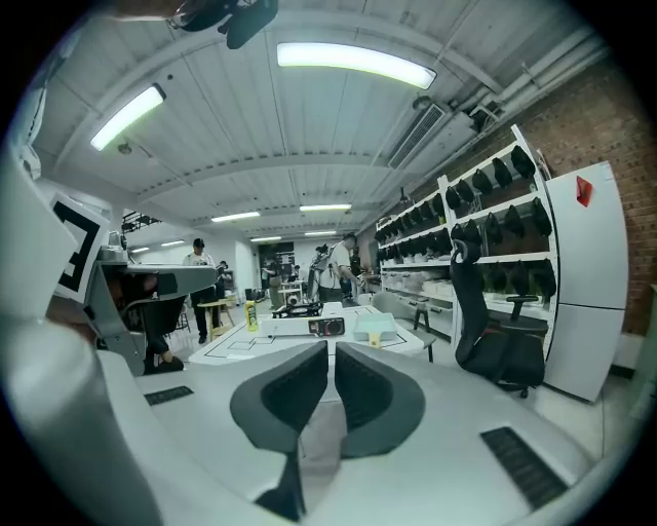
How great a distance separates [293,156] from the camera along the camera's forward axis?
2.25 m

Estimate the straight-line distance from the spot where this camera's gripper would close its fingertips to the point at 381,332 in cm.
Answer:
50.2

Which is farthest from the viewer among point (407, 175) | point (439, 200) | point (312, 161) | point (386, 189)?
point (386, 189)

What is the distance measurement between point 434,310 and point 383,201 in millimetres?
3771

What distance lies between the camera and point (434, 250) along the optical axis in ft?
5.99

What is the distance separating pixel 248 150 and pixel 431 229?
2.99m

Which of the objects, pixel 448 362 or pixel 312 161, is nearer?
pixel 448 362

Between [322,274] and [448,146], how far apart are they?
269.2cm

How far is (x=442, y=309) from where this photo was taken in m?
1.65

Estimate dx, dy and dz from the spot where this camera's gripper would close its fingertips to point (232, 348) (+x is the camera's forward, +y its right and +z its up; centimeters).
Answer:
(40.5, -38.5, -28.2)

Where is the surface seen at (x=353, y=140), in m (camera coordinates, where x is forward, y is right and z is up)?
(2.026, 0.371, 1.979)

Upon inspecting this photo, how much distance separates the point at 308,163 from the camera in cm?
227.9

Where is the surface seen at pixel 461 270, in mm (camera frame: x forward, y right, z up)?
(785, 815, -33)

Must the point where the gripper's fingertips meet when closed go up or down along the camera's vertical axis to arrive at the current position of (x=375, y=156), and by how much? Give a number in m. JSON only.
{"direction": "up", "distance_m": 1.794}

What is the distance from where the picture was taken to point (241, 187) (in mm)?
2943

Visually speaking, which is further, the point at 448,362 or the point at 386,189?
the point at 386,189

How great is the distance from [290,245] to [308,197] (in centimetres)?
202.6

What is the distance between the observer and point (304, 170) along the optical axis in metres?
2.75

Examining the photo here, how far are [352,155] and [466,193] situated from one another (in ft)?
6.47

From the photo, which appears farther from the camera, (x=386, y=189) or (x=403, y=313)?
(x=386, y=189)

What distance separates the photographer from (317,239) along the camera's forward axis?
5.57 meters

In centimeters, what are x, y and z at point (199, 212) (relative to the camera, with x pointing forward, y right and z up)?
(350.3, -374.4, 152.6)

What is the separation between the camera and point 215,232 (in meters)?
4.77

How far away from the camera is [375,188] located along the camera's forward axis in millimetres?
3754

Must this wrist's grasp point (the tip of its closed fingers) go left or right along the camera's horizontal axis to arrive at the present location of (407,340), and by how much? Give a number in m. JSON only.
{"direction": "right", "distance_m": 0.288}

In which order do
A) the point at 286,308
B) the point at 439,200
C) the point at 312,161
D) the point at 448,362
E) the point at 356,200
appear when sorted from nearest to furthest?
the point at 286,308
the point at 448,362
the point at 439,200
the point at 312,161
the point at 356,200

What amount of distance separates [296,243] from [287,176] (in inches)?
111.05
